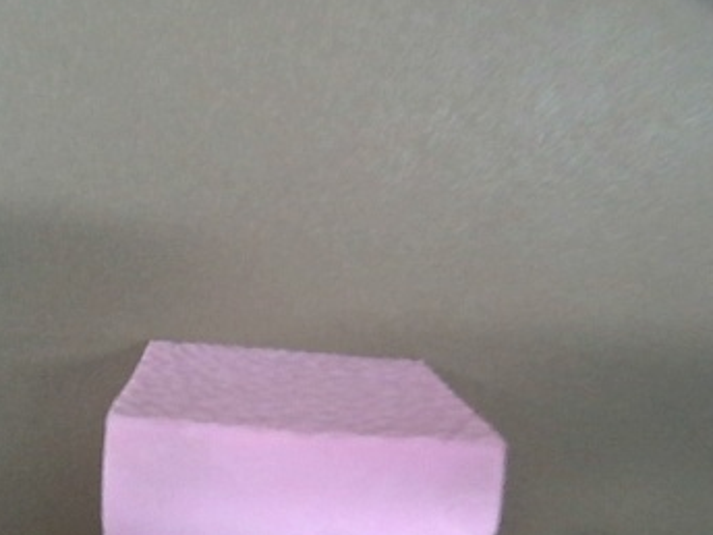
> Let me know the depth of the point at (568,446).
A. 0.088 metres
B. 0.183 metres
B
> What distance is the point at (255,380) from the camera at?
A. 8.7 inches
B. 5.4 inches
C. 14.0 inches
B
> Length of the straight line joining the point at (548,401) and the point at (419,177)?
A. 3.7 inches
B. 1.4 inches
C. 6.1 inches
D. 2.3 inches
D
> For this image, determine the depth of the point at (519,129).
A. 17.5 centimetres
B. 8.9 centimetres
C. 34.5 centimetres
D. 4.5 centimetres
A
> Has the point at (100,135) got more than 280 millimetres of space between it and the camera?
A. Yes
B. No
B
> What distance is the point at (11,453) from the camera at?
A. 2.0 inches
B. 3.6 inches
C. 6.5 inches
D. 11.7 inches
C
